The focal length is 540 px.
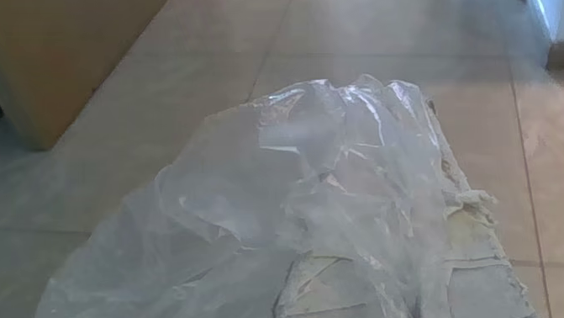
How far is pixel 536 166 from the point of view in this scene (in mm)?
1009

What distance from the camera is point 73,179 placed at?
1170 mm

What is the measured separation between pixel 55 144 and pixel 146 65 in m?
0.329

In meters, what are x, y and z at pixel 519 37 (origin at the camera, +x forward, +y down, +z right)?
(1.341, -0.312, 0.609)

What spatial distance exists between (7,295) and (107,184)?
270 mm

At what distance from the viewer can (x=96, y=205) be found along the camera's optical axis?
110.3 centimetres

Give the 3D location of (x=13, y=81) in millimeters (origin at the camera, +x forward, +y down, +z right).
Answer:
(1133, -155, -531)

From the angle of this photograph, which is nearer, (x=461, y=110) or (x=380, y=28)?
(x=461, y=110)

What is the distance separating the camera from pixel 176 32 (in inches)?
62.38

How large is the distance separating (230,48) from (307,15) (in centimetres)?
25.4

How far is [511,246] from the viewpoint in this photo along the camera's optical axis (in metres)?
0.888

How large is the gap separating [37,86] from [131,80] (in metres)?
0.266

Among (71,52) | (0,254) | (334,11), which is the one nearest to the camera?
(0,254)

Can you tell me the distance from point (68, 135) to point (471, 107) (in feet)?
2.980

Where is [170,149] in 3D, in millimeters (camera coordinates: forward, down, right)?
(1192, -21, -237)

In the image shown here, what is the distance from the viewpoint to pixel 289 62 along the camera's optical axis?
1390 millimetres

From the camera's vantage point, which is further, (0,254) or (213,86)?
(213,86)

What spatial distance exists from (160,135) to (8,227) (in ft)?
1.123

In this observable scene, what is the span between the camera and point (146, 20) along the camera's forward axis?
161.8 cm

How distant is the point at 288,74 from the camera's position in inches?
52.76

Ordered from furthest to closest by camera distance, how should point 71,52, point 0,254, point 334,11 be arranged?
1. point 334,11
2. point 71,52
3. point 0,254

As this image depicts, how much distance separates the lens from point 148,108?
1.322 m

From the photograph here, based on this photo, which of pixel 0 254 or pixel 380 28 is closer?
pixel 0 254
